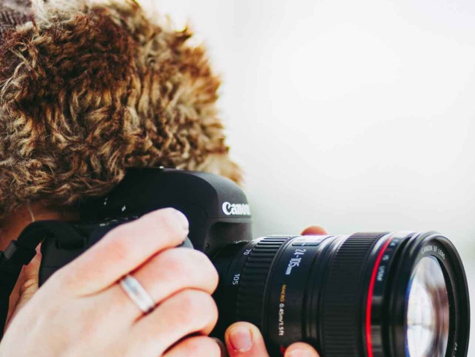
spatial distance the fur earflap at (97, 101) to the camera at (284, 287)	14 cm.
